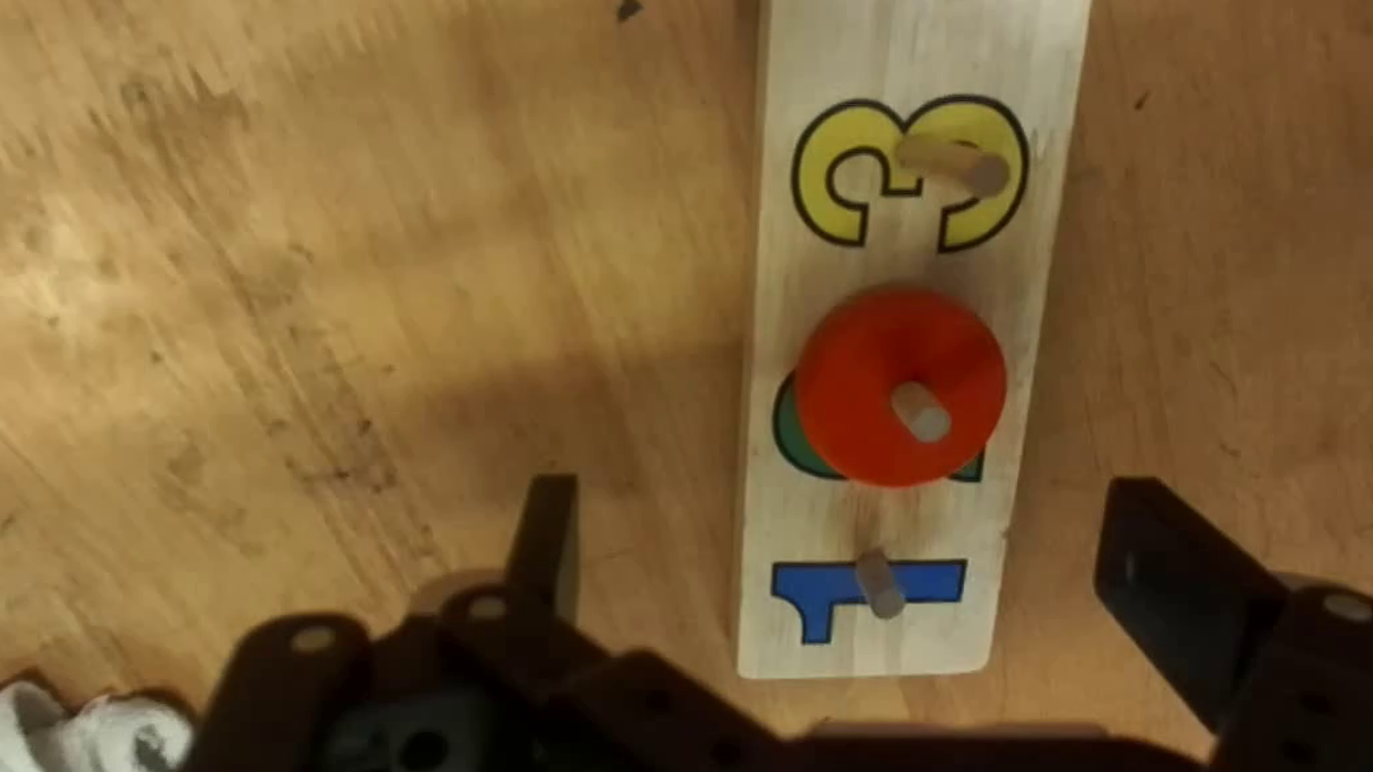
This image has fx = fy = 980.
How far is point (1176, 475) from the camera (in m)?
0.205
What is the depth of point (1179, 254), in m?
0.189
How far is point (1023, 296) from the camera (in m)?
0.177
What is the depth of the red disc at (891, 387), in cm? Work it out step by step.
Physical span: about 3.7 cm
Opposite edges: (795, 387), (1006, 387)
Span in pixels = 1006 - 795 = 211 px
Distance = focal length * physical span / span in pixels = 980 * 3.7 / 211 = 17.2 cm
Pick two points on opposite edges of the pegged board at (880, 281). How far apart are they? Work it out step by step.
Physical span: about 5.3 cm
Opposite edges: (755, 276), (1044, 289)
Span in pixels = sqrt((1044 - 755)^2 + (289 - 276)^2) = 289 px
